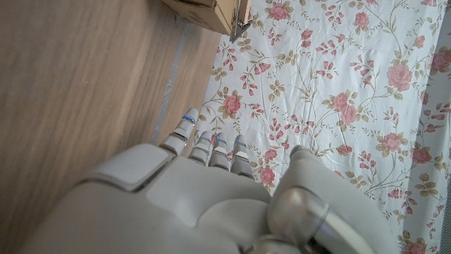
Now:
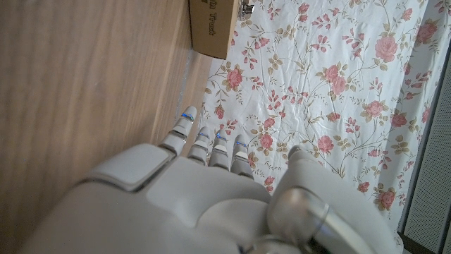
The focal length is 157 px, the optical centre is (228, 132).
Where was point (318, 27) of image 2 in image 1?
[323, 53]
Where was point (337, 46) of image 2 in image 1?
[345, 73]
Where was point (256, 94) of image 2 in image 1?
[256, 123]
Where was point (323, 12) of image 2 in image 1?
[328, 38]
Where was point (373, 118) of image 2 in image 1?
[390, 153]
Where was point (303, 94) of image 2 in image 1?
[308, 123]
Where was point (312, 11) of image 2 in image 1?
[316, 37]
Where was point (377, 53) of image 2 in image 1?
[389, 81]
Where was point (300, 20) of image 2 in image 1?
[303, 45]
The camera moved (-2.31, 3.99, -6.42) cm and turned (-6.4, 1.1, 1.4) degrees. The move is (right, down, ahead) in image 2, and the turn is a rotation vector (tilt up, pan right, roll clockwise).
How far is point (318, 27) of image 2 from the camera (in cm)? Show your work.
In image 1: (323, 53)
Lens distortion: small, but non-square pixels can throw off triangulation
Estimated depth ≈ 56.8 cm
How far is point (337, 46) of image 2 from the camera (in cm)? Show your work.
In image 1: (345, 73)
Lens distortion: small, but non-square pixels can throw off triangulation
Estimated depth ≈ 57.4 cm
